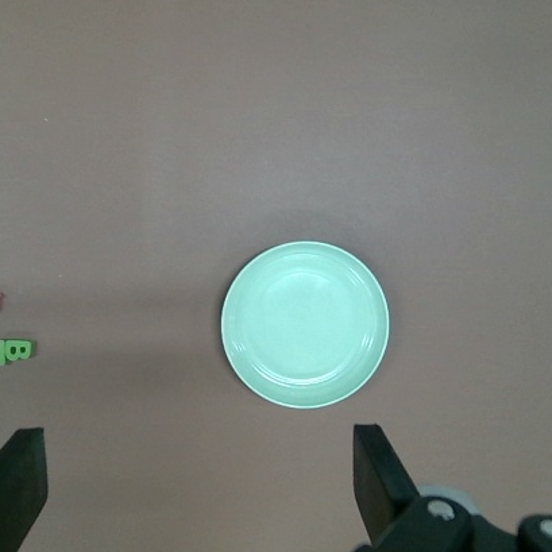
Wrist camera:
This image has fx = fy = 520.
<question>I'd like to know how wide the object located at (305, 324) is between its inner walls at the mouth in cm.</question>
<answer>18.5</answer>
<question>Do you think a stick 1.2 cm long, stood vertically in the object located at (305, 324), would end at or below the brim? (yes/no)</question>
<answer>yes</answer>
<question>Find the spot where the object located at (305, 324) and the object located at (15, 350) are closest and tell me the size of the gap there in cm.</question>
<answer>23.2</answer>
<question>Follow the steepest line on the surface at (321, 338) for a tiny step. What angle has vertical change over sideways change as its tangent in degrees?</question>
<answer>1</answer>
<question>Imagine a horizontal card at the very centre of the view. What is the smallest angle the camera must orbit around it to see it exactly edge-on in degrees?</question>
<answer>83</answer>
